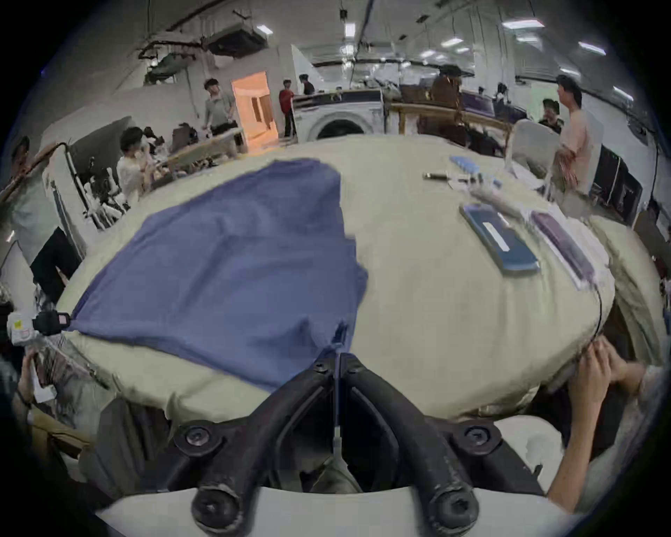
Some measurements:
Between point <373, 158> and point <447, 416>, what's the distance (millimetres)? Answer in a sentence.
Point <447, 416> lies at a distance from point <373, 158> of about 574 millimetres.
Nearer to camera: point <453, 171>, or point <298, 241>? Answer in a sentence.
From the camera's viewpoint, the closer of point <453, 171> and point <298, 241> is point <298, 241>.
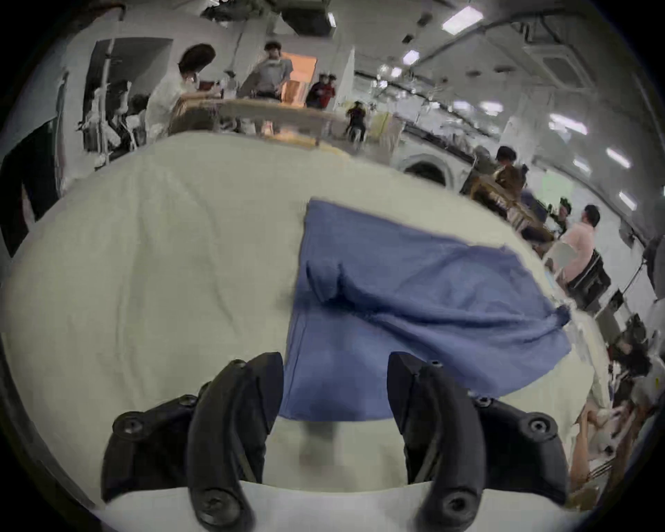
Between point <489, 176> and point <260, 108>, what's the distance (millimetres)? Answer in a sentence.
Point <260, 108> lies at a distance from point <489, 176> of about 1851 millimetres.
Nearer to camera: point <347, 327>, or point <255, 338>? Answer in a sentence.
From the camera's viewpoint, the closer of point <347, 327> and point <255, 338> is point <255, 338>.
